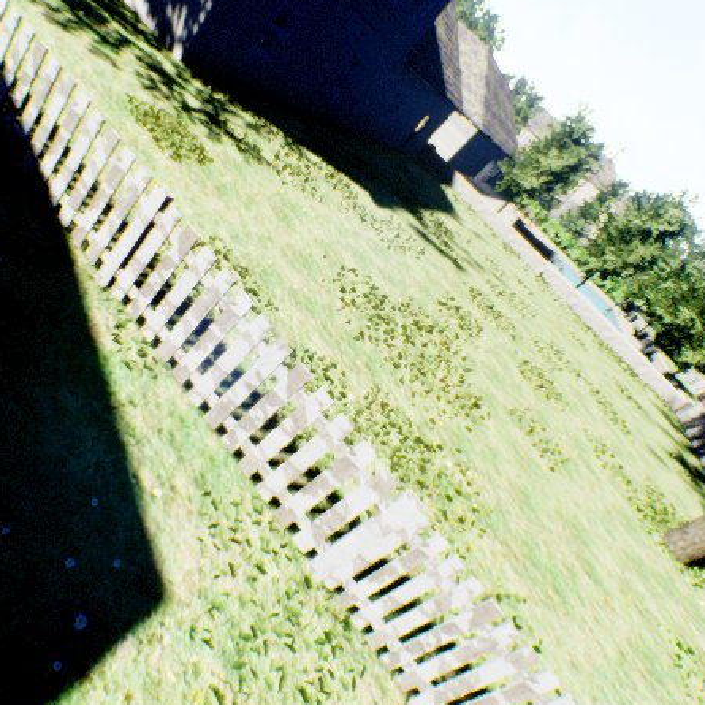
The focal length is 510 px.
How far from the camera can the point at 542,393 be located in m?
14.0

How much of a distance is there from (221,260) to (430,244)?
35.7 ft

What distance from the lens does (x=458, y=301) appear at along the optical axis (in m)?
14.2

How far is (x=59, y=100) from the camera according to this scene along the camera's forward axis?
15.7 feet

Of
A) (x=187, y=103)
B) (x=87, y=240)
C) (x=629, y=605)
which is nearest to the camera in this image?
(x=87, y=240)

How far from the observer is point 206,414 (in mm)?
4891

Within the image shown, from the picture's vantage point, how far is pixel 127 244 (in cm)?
483

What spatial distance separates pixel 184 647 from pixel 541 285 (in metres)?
26.7

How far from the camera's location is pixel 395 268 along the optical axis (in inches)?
487

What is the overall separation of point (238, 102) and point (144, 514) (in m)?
11.5

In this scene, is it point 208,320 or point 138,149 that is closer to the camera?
point 208,320

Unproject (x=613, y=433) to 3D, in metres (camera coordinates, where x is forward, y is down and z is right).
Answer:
(16.48, 2.31, 7.85)

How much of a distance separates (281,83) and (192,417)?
1347cm

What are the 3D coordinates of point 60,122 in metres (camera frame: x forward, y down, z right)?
(6.36, -3.17, -4.02)

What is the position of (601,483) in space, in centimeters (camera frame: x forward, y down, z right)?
(1234, 285, 553)

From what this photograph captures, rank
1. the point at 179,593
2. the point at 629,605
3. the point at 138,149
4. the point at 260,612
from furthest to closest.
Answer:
the point at 629,605 → the point at 138,149 → the point at 260,612 → the point at 179,593

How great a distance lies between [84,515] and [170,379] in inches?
64.5

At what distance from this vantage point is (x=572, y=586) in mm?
8180

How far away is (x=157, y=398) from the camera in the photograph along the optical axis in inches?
186

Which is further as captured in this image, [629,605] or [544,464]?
[544,464]

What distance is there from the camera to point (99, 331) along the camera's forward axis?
4.70m

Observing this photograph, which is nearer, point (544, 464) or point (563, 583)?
point (563, 583)

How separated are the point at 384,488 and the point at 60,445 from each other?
2540 mm
